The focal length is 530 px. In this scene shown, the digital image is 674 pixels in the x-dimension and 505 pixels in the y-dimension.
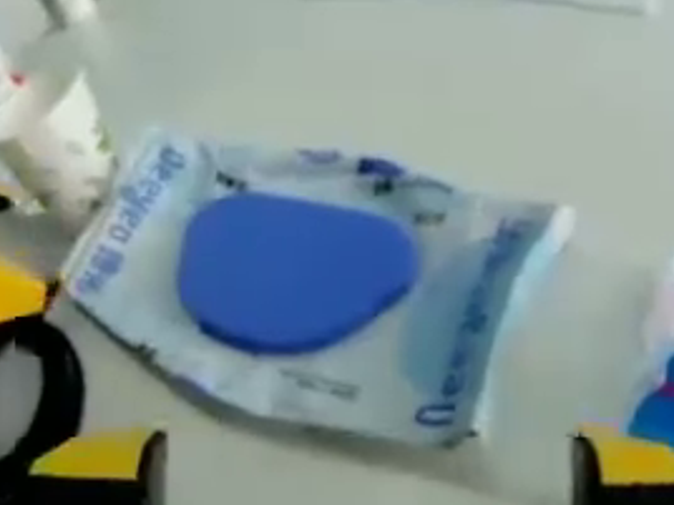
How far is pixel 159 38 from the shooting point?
0.46m

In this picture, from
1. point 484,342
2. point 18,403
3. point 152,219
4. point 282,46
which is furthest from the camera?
point 282,46

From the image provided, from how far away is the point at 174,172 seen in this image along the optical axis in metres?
0.27

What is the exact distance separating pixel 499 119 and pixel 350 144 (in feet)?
0.26

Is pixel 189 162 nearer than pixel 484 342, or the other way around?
pixel 484 342

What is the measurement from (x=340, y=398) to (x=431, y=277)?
58mm

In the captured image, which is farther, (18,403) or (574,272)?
(18,403)

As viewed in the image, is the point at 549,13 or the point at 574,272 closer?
the point at 574,272

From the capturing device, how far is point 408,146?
261mm

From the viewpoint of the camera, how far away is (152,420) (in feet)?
0.64

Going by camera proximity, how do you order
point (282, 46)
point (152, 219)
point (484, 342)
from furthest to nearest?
point (282, 46) > point (152, 219) > point (484, 342)

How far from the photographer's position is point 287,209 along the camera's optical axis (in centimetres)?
23.5

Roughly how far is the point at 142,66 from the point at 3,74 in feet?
0.59

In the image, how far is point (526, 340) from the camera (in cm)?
17.7

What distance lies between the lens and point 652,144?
21.8 centimetres

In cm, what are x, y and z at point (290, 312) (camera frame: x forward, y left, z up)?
(19.8, 1.7, -2.3)

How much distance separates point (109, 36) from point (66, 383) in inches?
17.86

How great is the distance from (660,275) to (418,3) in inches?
11.16

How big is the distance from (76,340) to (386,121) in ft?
0.64

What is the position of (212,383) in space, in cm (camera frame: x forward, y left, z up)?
(18.4, 4.5, -4.7)

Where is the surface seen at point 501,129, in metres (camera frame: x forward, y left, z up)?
(0.251, -0.082, 0.061)

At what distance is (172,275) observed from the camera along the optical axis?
23.5cm

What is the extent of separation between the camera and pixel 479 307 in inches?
6.65
